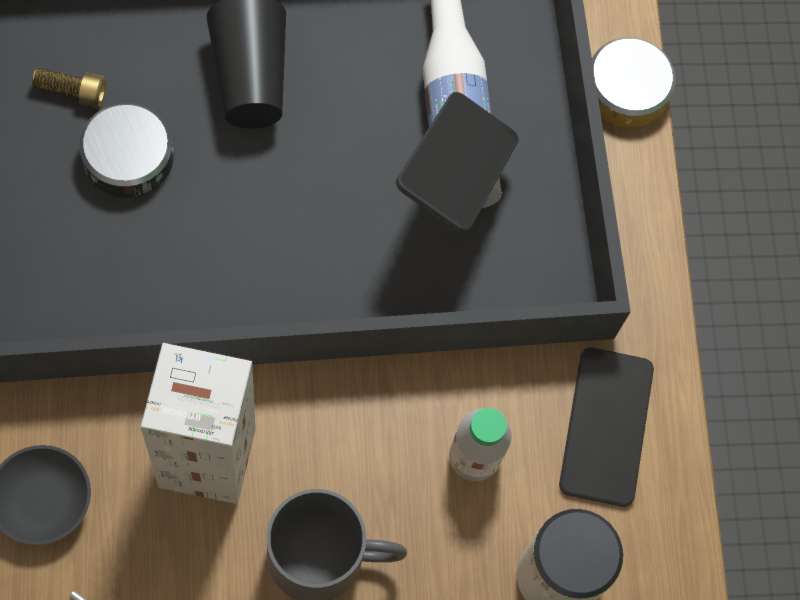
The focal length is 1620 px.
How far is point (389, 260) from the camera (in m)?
1.515
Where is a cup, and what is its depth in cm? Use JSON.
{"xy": [249, 59], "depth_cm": 149.9}
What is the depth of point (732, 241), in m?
2.502
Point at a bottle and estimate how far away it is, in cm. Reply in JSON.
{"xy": [480, 444], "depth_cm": 137.0}
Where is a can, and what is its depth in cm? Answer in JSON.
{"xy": [571, 558], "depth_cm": 132.2}
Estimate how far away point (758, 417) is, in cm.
240.7
